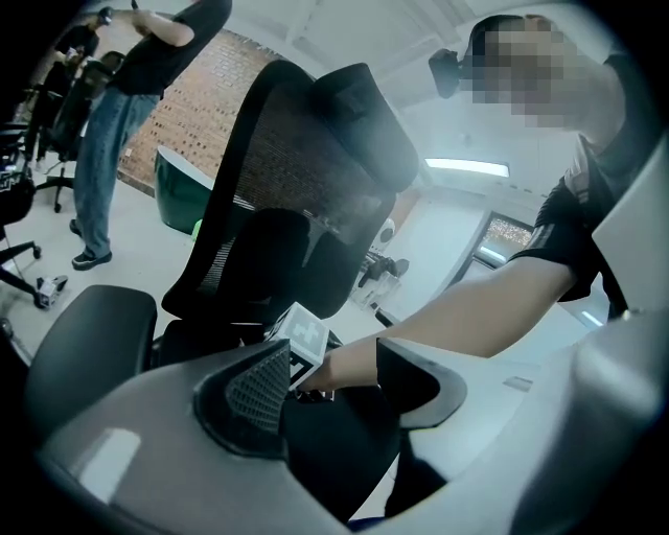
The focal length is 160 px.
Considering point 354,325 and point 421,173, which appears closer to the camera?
point 354,325

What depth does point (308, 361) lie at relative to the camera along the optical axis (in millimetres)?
163

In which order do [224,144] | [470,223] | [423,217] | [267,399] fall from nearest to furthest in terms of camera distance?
1. [267,399]
2. [224,144]
3. [470,223]
4. [423,217]

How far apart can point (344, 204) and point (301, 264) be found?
0.19 metres

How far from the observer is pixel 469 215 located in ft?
6.92

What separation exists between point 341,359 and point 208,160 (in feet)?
7.72

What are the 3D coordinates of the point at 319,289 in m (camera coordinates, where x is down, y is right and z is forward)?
(0.070, -0.046, 0.451)

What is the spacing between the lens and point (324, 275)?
435 mm

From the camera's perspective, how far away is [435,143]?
1828 mm

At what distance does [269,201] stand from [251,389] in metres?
0.28

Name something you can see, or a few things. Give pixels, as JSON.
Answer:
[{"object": "mesh backrest", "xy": [304, 157]}, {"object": "standing person", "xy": [114, 125]}]

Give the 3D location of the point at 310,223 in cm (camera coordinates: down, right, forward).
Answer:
(-9.5, -5.4, 34.2)

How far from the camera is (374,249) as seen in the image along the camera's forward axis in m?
1.91

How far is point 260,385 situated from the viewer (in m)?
0.08

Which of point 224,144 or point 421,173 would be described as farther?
point 421,173

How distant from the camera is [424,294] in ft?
7.79

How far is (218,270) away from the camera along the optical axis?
252 mm

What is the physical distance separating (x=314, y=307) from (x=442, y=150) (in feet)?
9.68
